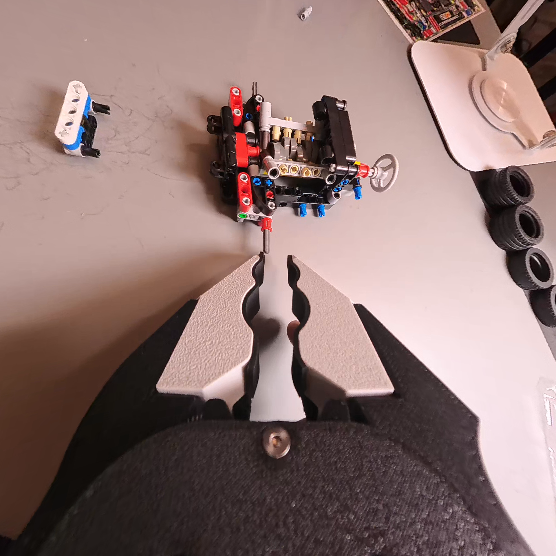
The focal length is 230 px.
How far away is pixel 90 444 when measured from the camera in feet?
0.171

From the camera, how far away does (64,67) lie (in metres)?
0.153

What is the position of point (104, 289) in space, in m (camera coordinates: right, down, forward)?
(-0.100, 0.007, 0.135)

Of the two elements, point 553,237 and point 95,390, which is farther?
point 553,237

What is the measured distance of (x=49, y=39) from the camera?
0.505 feet

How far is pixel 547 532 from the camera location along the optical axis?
0.187 metres

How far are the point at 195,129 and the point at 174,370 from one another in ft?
0.573

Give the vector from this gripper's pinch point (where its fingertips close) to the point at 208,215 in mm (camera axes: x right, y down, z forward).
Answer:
(-48, -29, 9)

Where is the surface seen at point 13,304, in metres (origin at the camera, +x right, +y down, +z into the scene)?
(-0.137, 0.014, 0.121)

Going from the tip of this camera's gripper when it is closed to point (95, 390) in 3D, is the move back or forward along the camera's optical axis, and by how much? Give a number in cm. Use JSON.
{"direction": "back", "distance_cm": 2.9}

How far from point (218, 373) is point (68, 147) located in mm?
156

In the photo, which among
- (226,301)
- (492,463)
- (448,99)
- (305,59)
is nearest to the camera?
(226,301)

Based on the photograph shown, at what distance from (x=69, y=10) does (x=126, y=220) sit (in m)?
0.159

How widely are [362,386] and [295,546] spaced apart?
0.036 meters

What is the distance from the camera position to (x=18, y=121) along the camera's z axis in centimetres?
13.9

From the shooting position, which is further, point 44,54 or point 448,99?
point 448,99

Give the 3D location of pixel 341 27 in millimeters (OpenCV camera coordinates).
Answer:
(66, -260, 242)

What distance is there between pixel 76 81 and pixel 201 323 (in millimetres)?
165

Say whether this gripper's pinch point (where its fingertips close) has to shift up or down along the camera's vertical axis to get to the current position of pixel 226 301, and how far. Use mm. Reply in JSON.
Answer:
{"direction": "down", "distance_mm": 24}

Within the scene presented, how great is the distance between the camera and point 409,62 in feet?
0.865

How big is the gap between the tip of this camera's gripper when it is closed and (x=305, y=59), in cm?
20.3

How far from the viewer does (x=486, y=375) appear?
0.204m

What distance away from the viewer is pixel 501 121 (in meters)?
0.278

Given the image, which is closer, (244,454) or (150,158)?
(244,454)

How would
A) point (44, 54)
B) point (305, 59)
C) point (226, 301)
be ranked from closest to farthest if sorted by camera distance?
point (226, 301), point (44, 54), point (305, 59)

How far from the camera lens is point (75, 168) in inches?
5.63

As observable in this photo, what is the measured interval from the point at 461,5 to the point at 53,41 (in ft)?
1.620
